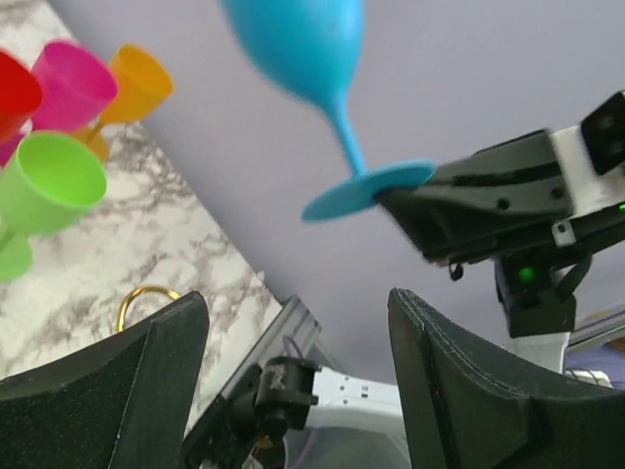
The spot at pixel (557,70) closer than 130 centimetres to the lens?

Yep.

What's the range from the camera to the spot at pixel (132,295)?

59.5 centimetres.

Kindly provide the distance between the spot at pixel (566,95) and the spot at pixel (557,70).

3.7 centimetres.

